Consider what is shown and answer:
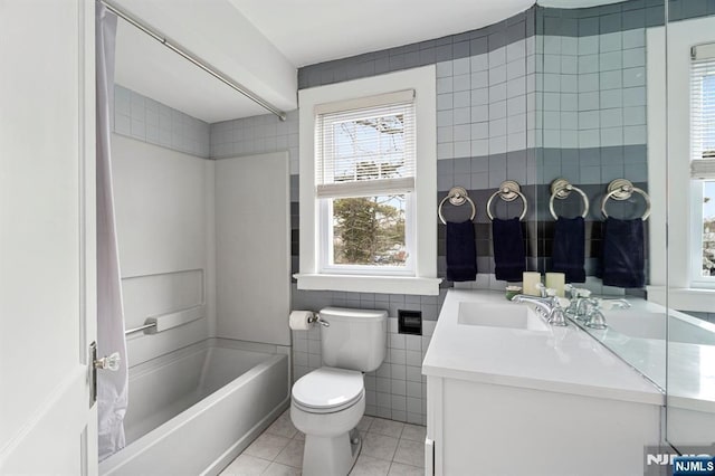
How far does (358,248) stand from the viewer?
222 centimetres

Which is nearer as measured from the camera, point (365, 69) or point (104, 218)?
point (104, 218)

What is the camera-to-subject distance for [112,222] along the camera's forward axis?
121cm

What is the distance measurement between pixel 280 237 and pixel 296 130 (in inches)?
31.2

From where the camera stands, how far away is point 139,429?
6.40 ft

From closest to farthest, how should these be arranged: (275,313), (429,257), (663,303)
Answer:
(663,303), (429,257), (275,313)

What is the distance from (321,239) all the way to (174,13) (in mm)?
1446

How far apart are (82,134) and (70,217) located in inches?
8.7

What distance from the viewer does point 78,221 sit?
0.80 metres

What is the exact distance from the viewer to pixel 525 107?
5.78 feet

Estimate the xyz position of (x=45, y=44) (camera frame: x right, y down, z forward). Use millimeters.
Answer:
(-626, -389, 637)

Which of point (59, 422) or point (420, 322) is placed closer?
point (59, 422)

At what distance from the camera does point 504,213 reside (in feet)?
6.04

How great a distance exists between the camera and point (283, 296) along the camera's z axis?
235cm

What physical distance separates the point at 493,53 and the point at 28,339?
7.42 feet

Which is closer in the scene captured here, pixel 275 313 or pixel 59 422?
pixel 59 422

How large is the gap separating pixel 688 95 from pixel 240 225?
8.06ft

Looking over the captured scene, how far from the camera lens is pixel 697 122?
2.29 feet

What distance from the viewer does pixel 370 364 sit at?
193 centimetres

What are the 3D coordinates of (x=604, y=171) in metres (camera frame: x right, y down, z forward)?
(0.90, -0.24, 1.15)

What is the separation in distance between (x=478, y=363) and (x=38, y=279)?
3.30 ft

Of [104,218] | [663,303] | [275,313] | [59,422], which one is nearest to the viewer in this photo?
[59,422]

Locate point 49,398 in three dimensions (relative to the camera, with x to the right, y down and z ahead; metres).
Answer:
(-0.61, 0.32, 0.63)
